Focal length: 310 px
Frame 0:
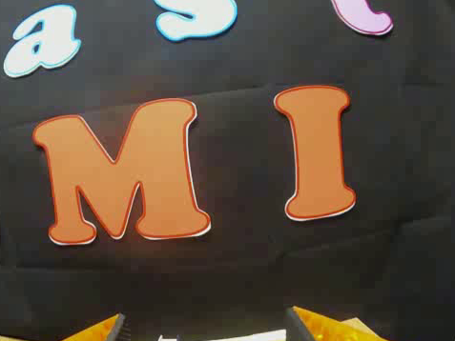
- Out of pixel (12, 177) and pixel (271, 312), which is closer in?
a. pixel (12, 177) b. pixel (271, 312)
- a
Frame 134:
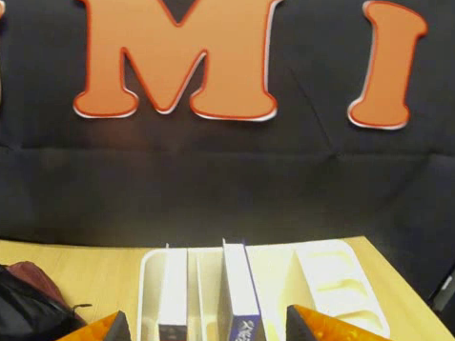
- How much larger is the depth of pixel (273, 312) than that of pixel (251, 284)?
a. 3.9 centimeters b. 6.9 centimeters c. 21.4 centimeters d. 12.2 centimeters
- c
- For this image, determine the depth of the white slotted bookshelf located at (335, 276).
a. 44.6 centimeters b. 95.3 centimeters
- a
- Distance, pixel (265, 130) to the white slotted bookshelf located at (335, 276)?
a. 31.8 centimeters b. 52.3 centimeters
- a
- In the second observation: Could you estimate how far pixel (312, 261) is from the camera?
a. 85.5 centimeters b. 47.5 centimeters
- b
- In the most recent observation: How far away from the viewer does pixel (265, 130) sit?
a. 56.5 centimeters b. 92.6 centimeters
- a
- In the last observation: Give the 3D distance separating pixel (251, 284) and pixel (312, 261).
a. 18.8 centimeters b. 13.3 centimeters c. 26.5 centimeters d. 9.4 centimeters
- a
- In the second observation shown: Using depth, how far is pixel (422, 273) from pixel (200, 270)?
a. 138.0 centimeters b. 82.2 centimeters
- b
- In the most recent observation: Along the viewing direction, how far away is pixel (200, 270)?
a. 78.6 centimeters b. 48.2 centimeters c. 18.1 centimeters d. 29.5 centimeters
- b
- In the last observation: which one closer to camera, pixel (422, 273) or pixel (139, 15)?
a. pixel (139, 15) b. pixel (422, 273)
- a
